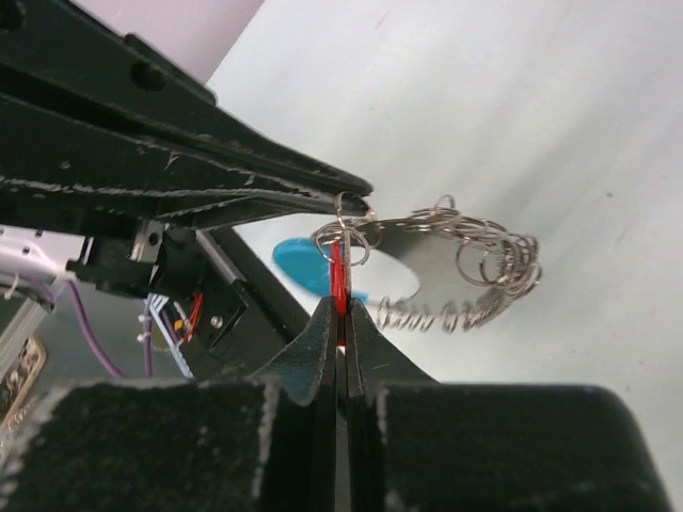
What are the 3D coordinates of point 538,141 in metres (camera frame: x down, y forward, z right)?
(-0.103, 0.363, 0.168)

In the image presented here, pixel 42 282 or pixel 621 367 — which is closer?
pixel 621 367

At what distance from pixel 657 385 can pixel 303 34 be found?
1.833 feet

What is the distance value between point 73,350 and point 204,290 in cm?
29.5

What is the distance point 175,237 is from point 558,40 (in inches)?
18.76

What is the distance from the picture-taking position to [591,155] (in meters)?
0.337

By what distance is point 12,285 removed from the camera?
68.4 centimetres

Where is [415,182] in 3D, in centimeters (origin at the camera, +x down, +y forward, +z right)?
(-7.5, 41.4, 6.9)

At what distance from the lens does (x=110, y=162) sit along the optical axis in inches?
4.83

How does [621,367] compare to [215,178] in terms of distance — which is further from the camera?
[621,367]

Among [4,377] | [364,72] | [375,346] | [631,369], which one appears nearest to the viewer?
[375,346]

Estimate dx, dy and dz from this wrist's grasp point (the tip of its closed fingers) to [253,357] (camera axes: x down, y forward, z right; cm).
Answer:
(9.0, 29.9, -9.9)

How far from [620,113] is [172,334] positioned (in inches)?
20.82

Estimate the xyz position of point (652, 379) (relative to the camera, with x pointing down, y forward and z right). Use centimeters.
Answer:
(8.1, 27.7, 20.5)

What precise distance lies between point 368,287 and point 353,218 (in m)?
0.251

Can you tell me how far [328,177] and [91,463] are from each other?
0.129 meters

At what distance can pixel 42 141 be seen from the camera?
0.112 m

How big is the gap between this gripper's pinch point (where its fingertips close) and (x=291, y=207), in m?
0.046

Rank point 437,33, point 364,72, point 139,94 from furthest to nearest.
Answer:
1. point 364,72
2. point 437,33
3. point 139,94

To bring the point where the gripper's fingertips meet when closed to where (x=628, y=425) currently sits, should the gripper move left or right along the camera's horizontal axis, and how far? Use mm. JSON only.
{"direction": "right", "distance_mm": 24}

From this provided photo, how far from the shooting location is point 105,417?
0.108 ft

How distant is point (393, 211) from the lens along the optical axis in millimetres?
418

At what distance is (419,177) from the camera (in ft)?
1.357

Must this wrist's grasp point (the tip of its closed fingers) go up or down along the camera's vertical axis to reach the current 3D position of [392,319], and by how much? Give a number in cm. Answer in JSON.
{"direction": "down", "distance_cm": 3.9}

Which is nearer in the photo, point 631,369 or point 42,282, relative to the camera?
point 631,369

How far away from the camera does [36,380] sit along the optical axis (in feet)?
2.175

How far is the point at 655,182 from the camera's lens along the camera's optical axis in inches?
12.13
